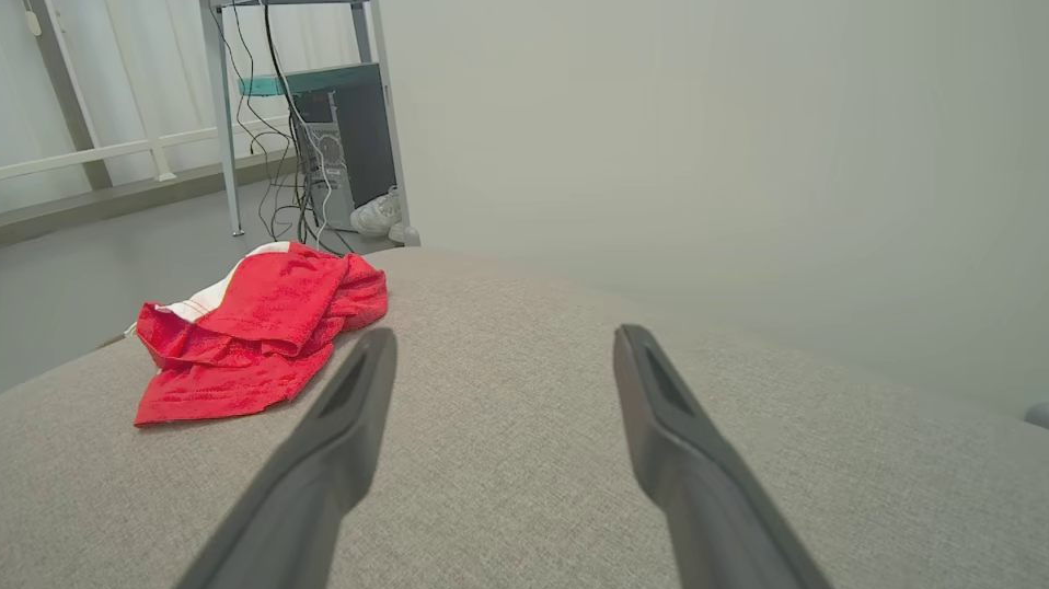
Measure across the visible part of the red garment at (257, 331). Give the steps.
Physical size ≈ 18.4 cm
Edge pixels: (148, 385), (381, 272)
Size in pixels = √((381 - 148)² + (385 - 272)²) = 259 px
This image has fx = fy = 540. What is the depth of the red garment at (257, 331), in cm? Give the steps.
Distance = focal length · physical size / size in pixels = 540 · 18.4 / 259 = 38.4 cm
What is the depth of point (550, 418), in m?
0.302
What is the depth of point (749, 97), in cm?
57.5
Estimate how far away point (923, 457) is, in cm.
26.4
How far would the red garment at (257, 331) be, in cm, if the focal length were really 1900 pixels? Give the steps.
Distance = focal length · physical size / size in pixels = 1900 · 18.4 / 259 = 135.0 cm
